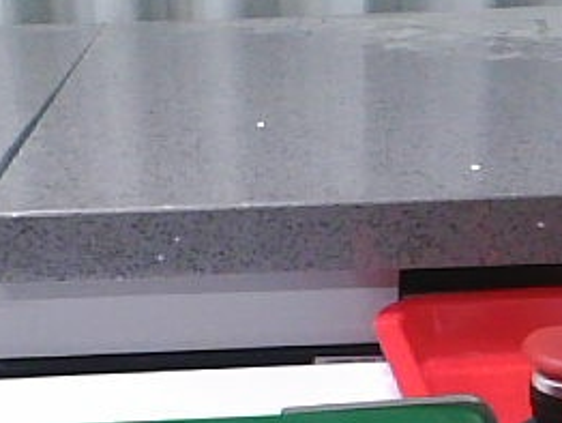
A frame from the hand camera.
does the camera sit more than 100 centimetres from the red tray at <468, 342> no
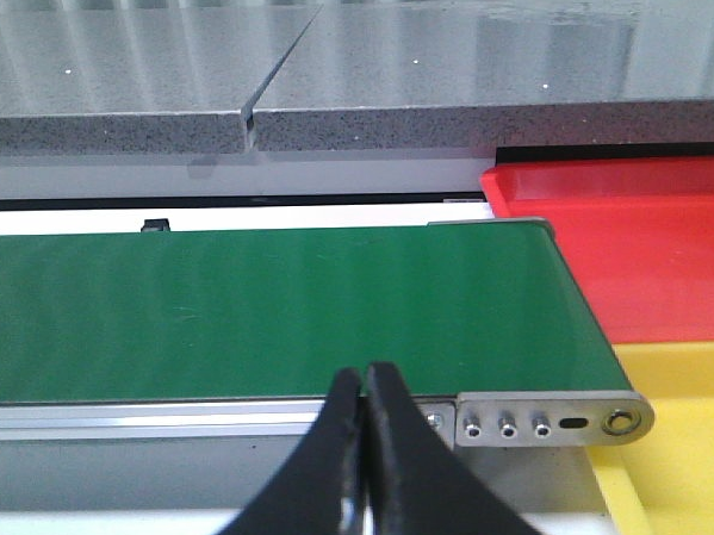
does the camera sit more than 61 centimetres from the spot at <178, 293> no
